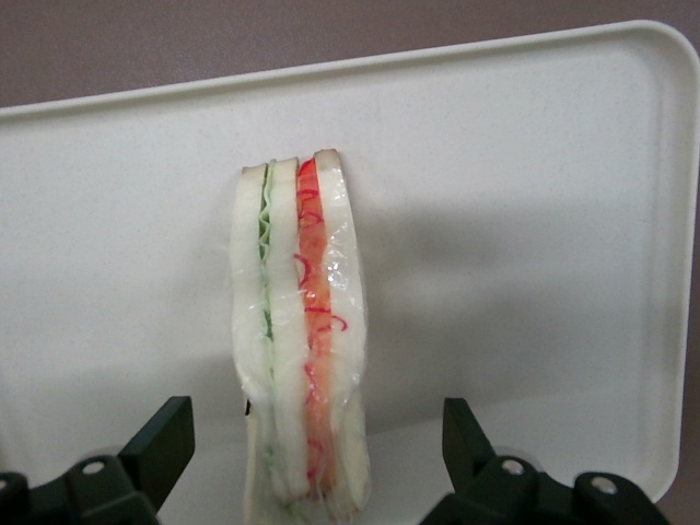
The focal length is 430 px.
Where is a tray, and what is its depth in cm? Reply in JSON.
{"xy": [525, 219], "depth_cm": 20.9}
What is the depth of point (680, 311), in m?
0.222
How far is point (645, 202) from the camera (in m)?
0.209
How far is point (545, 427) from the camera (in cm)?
23.9
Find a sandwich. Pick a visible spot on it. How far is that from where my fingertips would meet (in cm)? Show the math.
Where the fingertips would meet: at (321, 404), depth ≈ 16.3 cm
Sandwich: at (295, 350), depth ≈ 14.1 cm
Ahead = object depth - fingertip depth = 14.1 - 16.3 = -2.2 cm
Right of the fingertips ≈ -0.7 cm
Down from the fingertips ≈ -2.5 cm
Straight-line distance = sqrt(ahead^2 + right^2 + down^2) = sqrt((-2.2)^2 + (-0.7)^2 + (-2.5)^2) = 3.4 cm
